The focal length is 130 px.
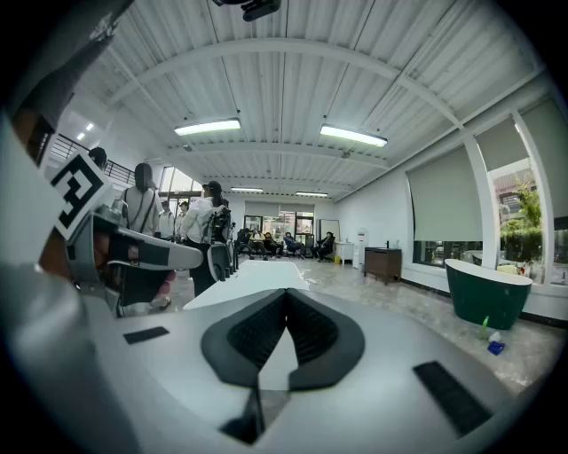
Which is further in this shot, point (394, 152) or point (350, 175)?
point (350, 175)

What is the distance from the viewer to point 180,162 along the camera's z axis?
310.8cm

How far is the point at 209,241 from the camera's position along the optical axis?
4.315 ft

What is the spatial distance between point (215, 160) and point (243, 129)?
1.59 metres

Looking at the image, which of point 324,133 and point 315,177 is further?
point 315,177

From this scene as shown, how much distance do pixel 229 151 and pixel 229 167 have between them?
3.955ft

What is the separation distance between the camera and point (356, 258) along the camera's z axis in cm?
395.0

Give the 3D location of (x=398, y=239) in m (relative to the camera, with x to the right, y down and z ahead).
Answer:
(2.750, 0.404, 2.650)

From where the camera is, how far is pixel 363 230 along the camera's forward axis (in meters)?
3.93

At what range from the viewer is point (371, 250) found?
114.28 inches

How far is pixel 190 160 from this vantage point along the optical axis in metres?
3.23

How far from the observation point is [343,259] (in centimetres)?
455.2

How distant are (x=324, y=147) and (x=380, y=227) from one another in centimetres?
264.2

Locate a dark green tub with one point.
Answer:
(487,293)

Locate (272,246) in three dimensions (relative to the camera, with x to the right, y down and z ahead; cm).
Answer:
(-47.5, 90.3, 520.6)

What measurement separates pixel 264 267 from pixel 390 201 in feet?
11.40

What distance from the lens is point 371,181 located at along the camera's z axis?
3.47m

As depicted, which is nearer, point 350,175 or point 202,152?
point 202,152
